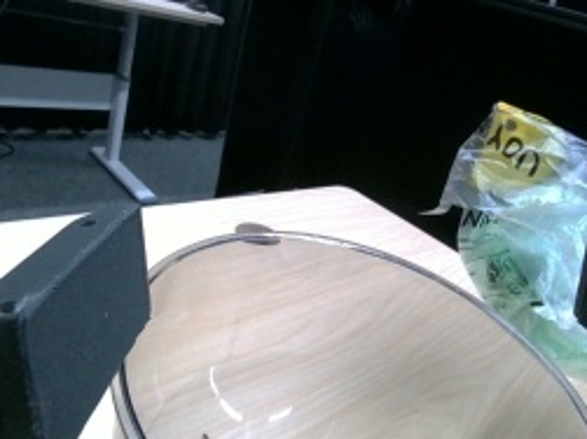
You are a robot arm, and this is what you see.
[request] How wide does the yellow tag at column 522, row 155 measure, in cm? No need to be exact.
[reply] 4cm.
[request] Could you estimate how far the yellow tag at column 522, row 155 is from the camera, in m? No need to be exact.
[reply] 0.30m.
